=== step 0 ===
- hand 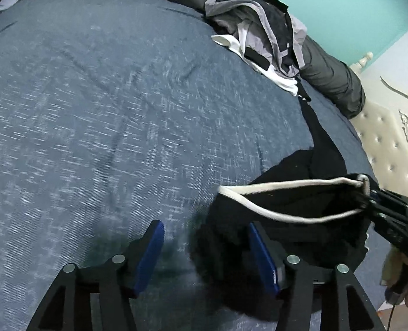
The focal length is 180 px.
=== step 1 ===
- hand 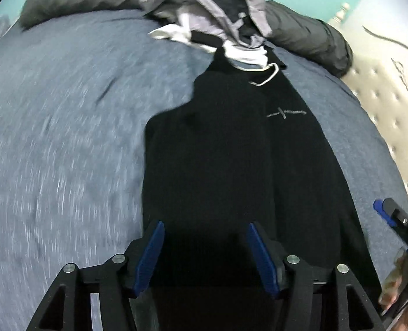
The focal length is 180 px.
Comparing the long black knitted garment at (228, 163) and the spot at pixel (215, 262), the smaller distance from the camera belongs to the spot at pixel (215, 262).
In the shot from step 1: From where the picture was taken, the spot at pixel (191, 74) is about 31.2 centimetres away.
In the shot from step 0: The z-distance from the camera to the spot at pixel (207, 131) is 22.3 centimetres.
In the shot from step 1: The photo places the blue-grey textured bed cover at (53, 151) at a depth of 15.6 centimetres.
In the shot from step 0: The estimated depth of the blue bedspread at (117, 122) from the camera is 16.6 centimetres.
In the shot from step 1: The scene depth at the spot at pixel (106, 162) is 17.6 centimetres.
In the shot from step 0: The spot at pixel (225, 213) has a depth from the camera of 12.9 centimetres.
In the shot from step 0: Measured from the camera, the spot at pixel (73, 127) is 13.9 centimetres away.
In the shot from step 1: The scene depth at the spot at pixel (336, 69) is 70.1 centimetres.
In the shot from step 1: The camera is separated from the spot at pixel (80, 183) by 15.5 centimetres.
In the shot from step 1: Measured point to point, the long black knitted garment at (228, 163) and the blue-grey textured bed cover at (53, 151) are 20.8 centimetres apart.
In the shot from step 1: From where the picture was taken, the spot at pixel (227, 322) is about 11.3 centimetres away.
